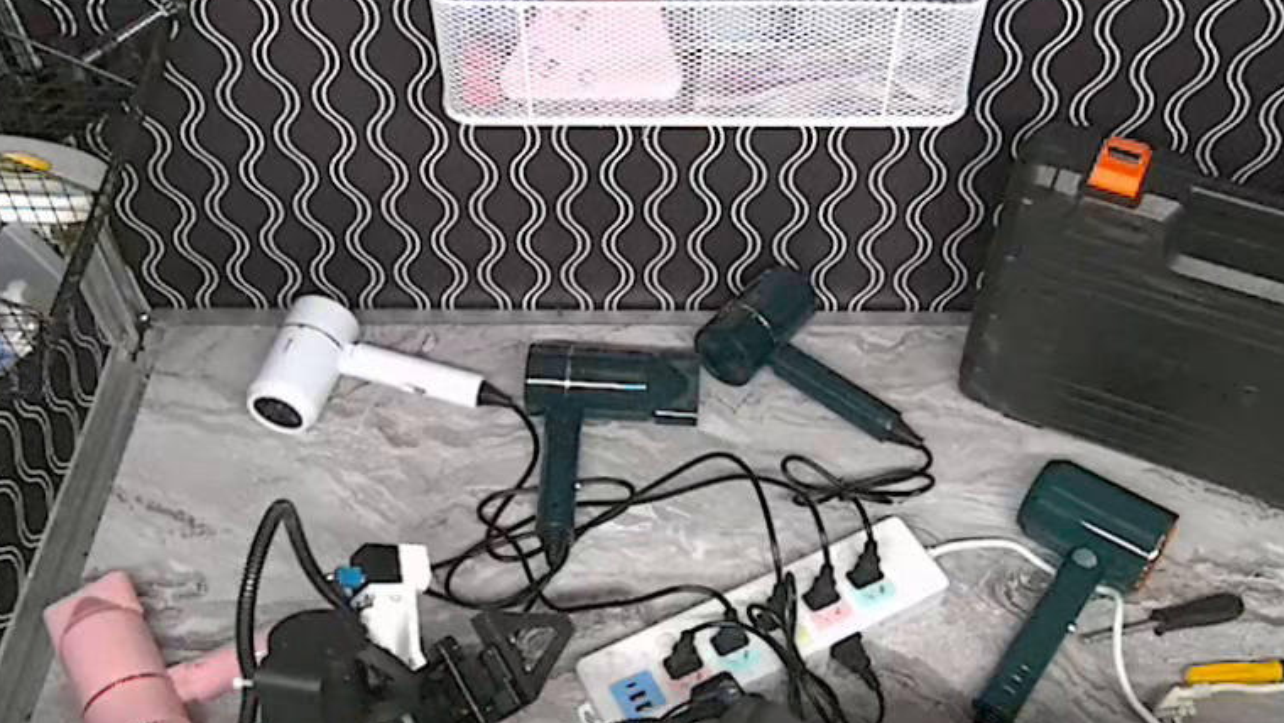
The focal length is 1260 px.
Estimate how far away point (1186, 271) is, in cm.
95.2
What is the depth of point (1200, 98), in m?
1.078
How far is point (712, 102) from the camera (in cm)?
92.2
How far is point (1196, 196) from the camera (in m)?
0.929
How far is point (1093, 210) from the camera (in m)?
0.943
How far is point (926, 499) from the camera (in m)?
1.094
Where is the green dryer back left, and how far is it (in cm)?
(568, 382), 110.9 cm
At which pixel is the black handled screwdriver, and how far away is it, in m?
(1220, 605), 1.021 m
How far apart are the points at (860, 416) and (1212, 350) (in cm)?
29.7
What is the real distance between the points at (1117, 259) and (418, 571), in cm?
57.1
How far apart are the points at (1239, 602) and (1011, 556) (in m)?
0.181
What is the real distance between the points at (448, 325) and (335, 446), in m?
0.175
